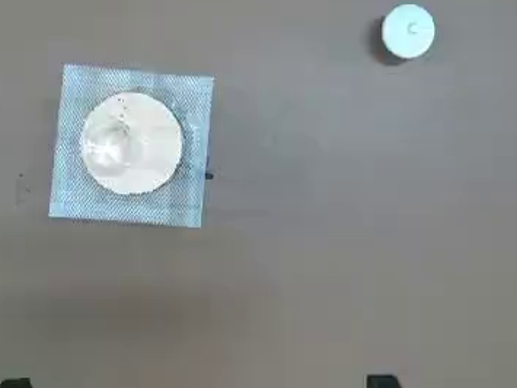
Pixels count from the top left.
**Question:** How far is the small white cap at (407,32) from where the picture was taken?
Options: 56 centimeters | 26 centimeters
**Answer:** 56 centimeters

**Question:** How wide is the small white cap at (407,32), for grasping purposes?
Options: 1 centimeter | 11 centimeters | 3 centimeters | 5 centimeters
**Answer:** 5 centimeters

